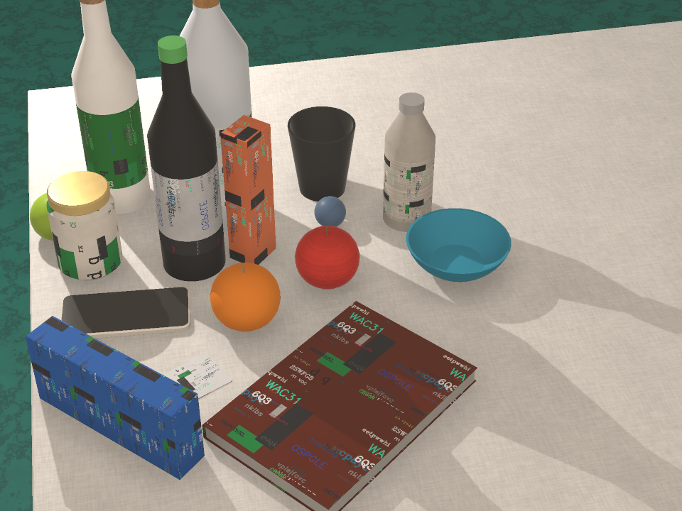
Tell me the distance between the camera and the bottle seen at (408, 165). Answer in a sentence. I'd estimate 143cm.
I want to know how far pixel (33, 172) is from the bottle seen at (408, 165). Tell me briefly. Best guess: 52cm.
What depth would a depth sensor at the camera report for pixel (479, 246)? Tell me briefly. Somewhere near 146cm.
